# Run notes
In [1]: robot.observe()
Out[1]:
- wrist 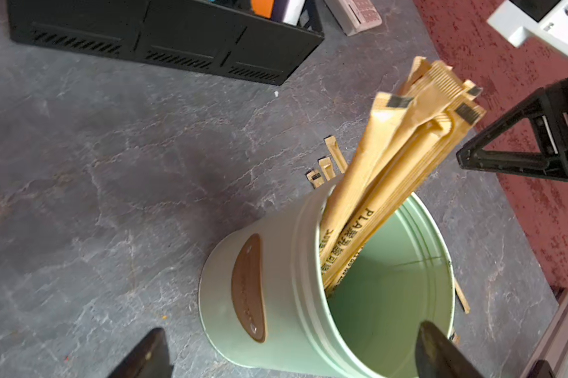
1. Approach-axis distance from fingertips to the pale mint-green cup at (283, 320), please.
The pale mint-green cup at (283, 320) lies ahead of the gripper tips, along the gripper axis, by 5.6 cm.
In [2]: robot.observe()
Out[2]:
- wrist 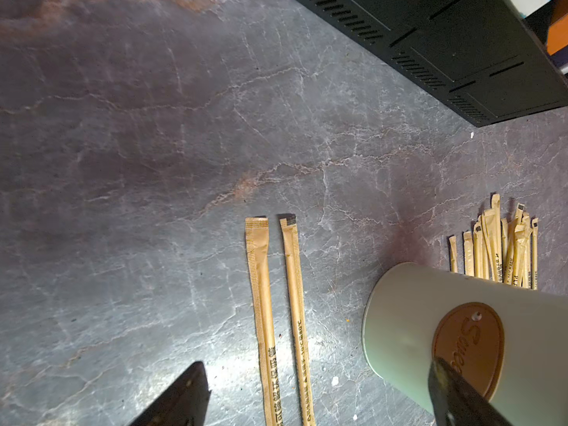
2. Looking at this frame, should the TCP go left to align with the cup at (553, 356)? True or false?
false
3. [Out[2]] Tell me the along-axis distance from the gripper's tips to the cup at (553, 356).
The along-axis distance from the fingertips to the cup at (553, 356) works out to 2.5 cm.
